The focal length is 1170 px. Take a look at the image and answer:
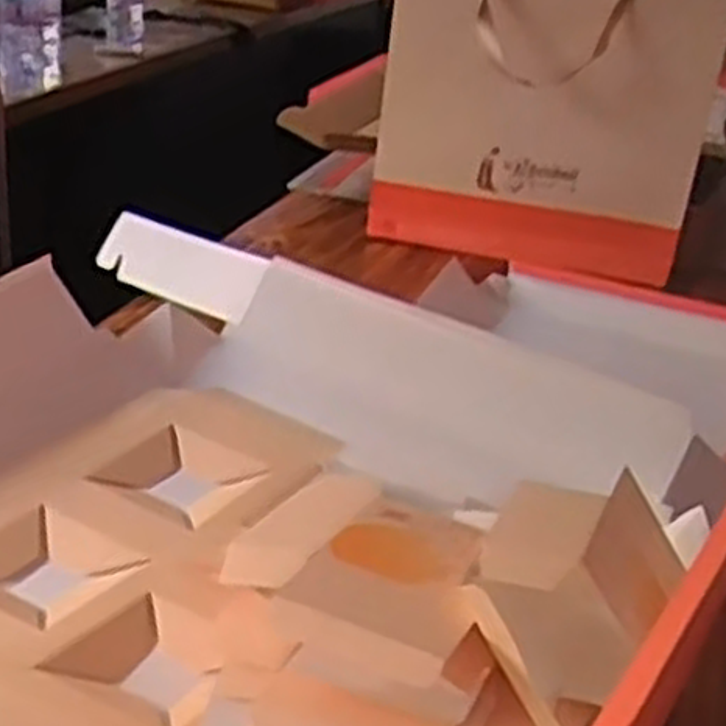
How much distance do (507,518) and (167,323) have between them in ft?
1.200

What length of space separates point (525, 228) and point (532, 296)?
0.589 feet

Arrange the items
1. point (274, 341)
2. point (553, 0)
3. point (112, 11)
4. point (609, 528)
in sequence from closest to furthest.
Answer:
point (609, 528) < point (274, 341) < point (553, 0) < point (112, 11)

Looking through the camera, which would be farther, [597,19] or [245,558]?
[597,19]

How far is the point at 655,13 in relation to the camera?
53.43 inches

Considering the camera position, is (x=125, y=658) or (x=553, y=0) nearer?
(x=125, y=658)

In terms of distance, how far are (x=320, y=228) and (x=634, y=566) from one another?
1.016 metres

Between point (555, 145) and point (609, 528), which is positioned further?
point (555, 145)

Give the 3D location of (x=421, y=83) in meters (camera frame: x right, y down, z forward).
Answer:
(0.070, -0.336, 1.425)

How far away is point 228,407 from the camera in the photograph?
32.92 inches

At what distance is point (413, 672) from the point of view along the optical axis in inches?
20.20

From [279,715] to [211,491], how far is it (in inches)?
9.70

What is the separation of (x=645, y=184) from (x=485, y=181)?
0.650ft

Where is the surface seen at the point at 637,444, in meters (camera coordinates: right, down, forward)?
(0.187, 0.056, 0.800)

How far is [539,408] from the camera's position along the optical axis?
844 mm

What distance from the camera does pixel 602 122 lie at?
4.687 ft

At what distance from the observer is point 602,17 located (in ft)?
4.446

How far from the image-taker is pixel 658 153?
1450 mm

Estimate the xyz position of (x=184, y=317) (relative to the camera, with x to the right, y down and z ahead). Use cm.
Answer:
(-13.6, -3.5, 88.7)

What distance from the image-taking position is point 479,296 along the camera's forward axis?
54.19 inches

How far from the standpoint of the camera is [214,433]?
81.3 centimetres

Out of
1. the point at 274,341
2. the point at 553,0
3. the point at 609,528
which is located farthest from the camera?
the point at 553,0

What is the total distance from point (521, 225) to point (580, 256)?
0.086 m
